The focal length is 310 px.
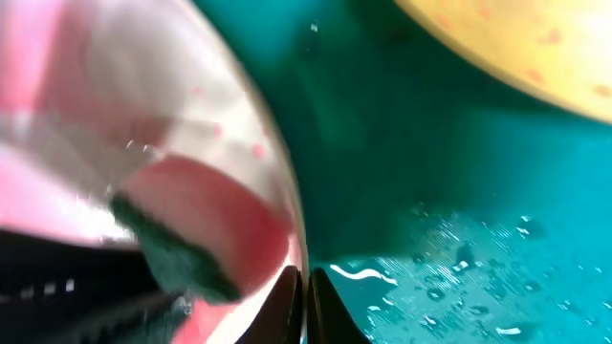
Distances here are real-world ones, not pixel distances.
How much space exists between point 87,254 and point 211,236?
35mm

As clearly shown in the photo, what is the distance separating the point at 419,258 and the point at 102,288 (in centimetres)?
9.3

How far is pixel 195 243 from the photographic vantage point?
10.4 centimetres

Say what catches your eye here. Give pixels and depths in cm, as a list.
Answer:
- sponge (207, 234): 10.4 cm

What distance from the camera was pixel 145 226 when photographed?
4.13 inches

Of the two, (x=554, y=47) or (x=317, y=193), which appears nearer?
(x=554, y=47)

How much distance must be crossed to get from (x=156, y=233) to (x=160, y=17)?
69mm

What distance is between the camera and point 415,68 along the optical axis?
77 mm

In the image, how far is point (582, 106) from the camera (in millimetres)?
69

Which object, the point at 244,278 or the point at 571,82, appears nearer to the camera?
the point at 571,82

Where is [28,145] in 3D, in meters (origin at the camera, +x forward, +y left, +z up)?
(0.121, 0.108, 0.010)

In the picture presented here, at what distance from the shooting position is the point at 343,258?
0.103 metres

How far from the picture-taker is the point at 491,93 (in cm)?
7.4

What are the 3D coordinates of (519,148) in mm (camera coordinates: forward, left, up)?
(77, -54, 6)

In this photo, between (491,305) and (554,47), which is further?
(491,305)

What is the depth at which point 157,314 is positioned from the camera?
0.331ft

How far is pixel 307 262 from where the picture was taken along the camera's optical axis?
0.106m

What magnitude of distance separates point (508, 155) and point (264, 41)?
0.071 metres
